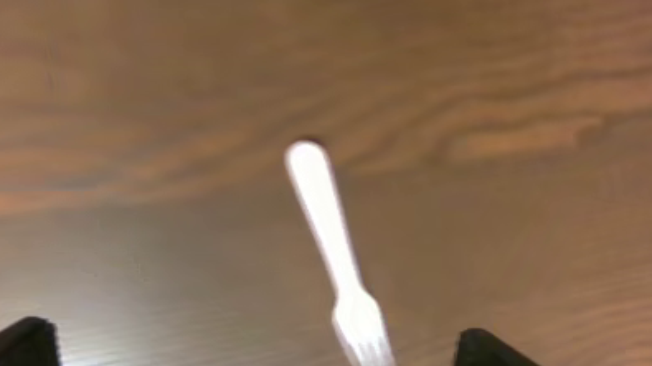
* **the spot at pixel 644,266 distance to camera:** 415 millimetres.
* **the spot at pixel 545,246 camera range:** 398 millimetres.
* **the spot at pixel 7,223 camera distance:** 319 millimetres.
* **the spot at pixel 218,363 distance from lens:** 350 millimetres.
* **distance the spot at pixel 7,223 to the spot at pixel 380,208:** 245 millimetres.
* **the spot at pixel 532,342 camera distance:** 397 millimetres.
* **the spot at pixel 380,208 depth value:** 372 millimetres.
